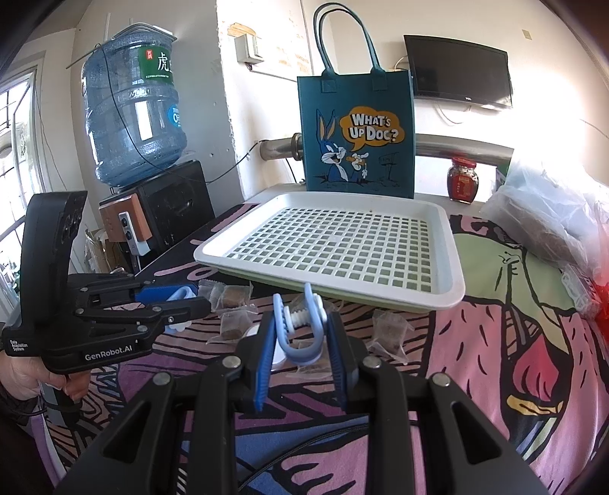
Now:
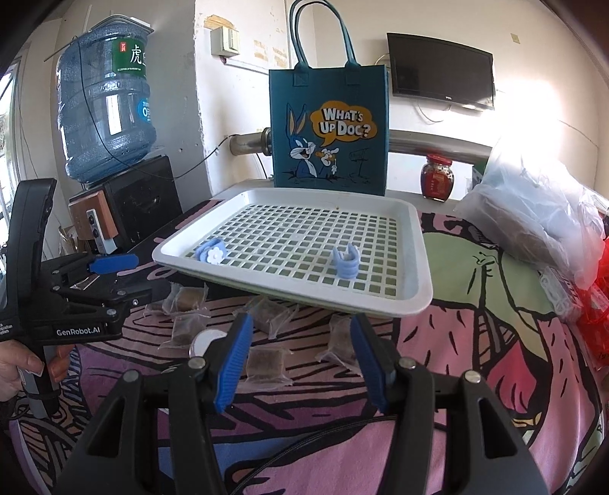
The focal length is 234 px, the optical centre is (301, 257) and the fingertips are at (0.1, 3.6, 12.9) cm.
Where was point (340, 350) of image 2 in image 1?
[384, 341]
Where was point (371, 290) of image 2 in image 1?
[409, 287]
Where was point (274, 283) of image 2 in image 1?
[317, 281]
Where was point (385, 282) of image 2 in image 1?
[420, 279]
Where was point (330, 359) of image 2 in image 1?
[374, 350]
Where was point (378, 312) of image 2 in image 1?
[417, 305]
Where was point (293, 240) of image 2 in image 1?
[331, 241]
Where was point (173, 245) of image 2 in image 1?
[213, 247]
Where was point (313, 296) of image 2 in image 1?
[356, 291]
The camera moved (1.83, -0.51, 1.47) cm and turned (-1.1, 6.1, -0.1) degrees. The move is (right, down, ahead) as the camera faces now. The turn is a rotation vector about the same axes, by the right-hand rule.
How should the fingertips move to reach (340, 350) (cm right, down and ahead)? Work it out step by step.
In image 1: (384, 341)
Lens distortion: too large to triangulate
Depth ≈ 15.6 cm
Right of the camera ≈ 2.8 cm
Down from the camera ≈ 6.6 cm
From the fingertips = (right, down, depth) − fingertips = (2.8, 6.6, 15.6) − (0.1, 3.6, 12.9) = (2.7, 3.0, 2.7) cm
Between the fingers? no
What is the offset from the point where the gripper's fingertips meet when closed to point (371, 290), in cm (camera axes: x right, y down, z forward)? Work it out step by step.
In image 1: (409, 287)
Lens distortion: small
Without the rotation = (409, 287) rotated by (1.1, -6.1, 0.1) degrees = (380, 281)
Shift in x = 380 − 371 = 9 px, too small to triangulate
Depth ≈ 21.6 cm
Right of the camera ≈ 6.7 cm
Down from the camera ≈ 3.2 cm
From the fingertips = (right, down, depth) − fingertips = (6.7, 3.2, 21.6) − (0.1, 3.6, 12.9) = (6.6, -0.4, 8.7) cm
Between the fingers? no
